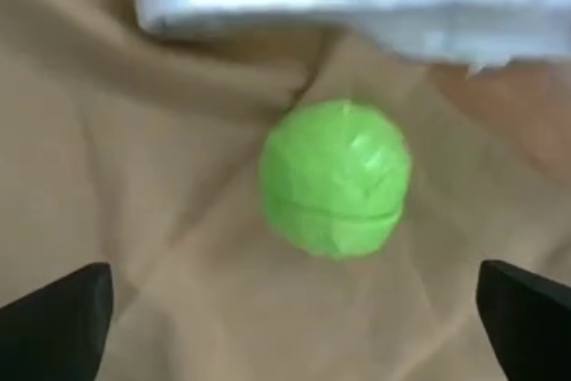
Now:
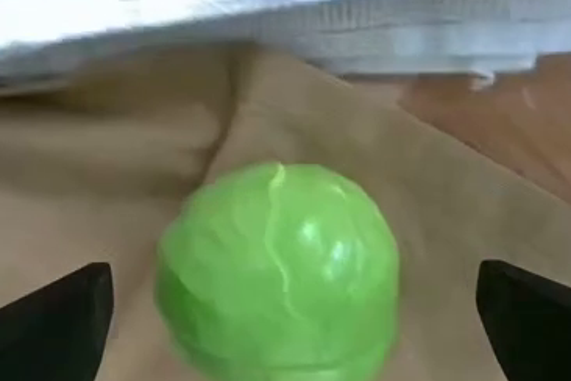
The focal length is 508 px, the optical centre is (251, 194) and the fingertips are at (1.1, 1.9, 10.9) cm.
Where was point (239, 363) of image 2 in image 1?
[313, 209]
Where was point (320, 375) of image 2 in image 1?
[358, 226]
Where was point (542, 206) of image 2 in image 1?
[505, 159]
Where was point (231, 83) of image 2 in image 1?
[321, 51]
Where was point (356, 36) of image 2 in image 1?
[403, 31]
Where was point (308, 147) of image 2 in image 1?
[362, 98]
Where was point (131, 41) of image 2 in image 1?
[277, 19]
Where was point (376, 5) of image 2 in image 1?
[418, 14]
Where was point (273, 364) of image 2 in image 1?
[334, 212]
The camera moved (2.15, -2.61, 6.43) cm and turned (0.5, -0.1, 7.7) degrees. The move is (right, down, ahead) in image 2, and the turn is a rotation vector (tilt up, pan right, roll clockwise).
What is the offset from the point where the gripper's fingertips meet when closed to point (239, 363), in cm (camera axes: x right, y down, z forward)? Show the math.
Match in image 1: (313, 209)
Lens distortion: small
Corrected for the turn = (313, 209) rotated by (-0.5, 0.1, -7.7) degrees = (316, 205)
Parallax in y = 205 - 363 = -158 px
Pixels from centre = 205 - 194 = 11 px
Depth = (focal length · move down - pixels from centre · move ahead) / parallax = (508 · (-2.61) - 11 · 6.43) / (-158) = (-1325.88 - 70.73) / (-158) = -1396.61 / (-158) = 8.8 cm
Right of the camera = (x - centre x) · depth / focal length = (239 - 251) · 8.8 / 508 = -0.2 cm
Down from the camera = (y - centre y) · depth / focal length = (363 - 194) · 8.8 / 508 = 2.9 cm
Offset = (right, down, depth) - fingertips = (-0.2, 2.9, 8.8) - (1.1, 1.9, 10.9) = (-1.3, 1.0, -2.1) cm
Between the fingers? yes
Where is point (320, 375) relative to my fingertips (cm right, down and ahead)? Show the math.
Match in image 1: (358, 226)
Lens distortion: small
Corrected for the turn = (358, 226) rotated by (-0.5, 0.1, -7.7) degrees = (363, 216)
Parallax in y = 216 - 375 = -159 px
Pixels from centre = 216 - 194 = 22 px
Depth = (focal length · move down - pixels from centre · move ahead) / parallax = (508 · (-2.61) - 22 · 6.43) / (-159) = (-1325.88 - 141.46) / (-159) = -1467.34 / (-159) = 9.2 cm
Right of the camera = (x - centre x) · depth / focal length = (320 - 251) · 9.2 / 508 = 1.2 cm
Down from the camera = (y - centre y) · depth / focal length = (375 - 194) · 9.2 / 508 = 3.3 cm
Offset = (right, down, depth) - fingertips = (1.2, 3.3, 9.2) - (1.1, 1.9, 10.9) = (0.1, 1.4, -1.7) cm
Between the fingers? yes
